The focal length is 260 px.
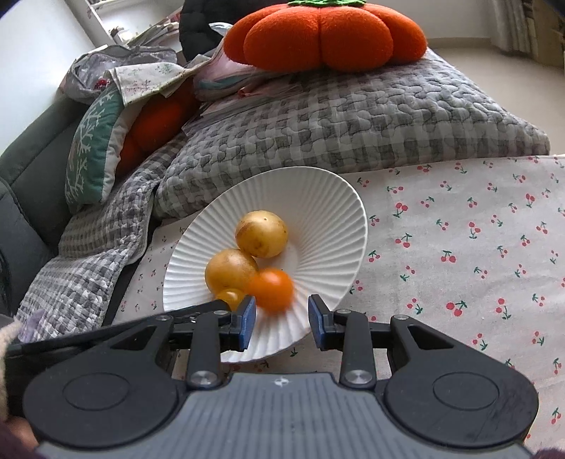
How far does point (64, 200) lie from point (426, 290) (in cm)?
92.0

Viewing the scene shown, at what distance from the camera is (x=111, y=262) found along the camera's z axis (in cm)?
34.8

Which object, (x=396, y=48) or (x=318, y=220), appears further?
(x=396, y=48)

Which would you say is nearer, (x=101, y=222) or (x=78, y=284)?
(x=78, y=284)

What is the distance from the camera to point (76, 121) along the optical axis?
26.32 inches

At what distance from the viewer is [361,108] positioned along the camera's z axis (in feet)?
0.891

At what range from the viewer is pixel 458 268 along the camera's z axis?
0.178m

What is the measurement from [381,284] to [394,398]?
16.4 centimetres

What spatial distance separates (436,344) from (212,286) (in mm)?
193

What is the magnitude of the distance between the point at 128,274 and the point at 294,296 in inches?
12.12

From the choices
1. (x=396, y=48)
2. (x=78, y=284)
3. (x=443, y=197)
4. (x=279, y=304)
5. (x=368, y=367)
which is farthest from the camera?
(x=78, y=284)

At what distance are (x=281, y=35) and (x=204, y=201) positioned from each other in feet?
0.892

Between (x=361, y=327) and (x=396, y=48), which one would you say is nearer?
(x=361, y=327)

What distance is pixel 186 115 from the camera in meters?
0.544

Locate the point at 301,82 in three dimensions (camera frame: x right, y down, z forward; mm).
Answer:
(35, -266, 388)

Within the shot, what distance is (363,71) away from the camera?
0.324 m

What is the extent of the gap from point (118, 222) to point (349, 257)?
40.5cm

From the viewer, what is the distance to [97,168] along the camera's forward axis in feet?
1.352

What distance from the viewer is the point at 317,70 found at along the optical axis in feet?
1.299

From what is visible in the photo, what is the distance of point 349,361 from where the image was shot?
0.064 metres

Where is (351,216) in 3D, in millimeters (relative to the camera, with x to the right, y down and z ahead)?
(57, -19, 208)

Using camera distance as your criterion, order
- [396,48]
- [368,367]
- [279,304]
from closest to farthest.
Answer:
[368,367]
[279,304]
[396,48]

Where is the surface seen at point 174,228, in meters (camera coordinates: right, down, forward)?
(-0.169, -0.018, 0.393)
